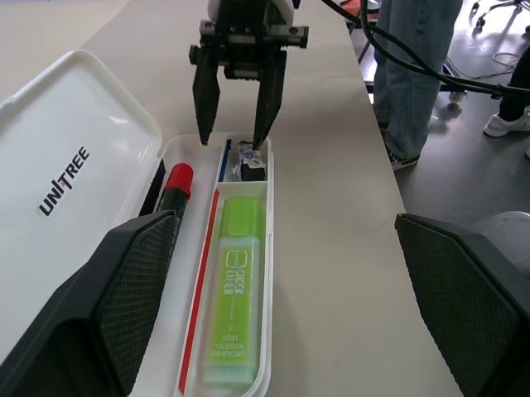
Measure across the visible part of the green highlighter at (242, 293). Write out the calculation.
Physical size ≈ 2.4 cm
Edge pixels: (215, 290), (258, 295)
Size in pixels = √((258 - 215)² + (295 - 290)²) = 43 px
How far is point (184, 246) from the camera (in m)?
0.214
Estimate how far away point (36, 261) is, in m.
0.152
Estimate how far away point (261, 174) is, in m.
0.241
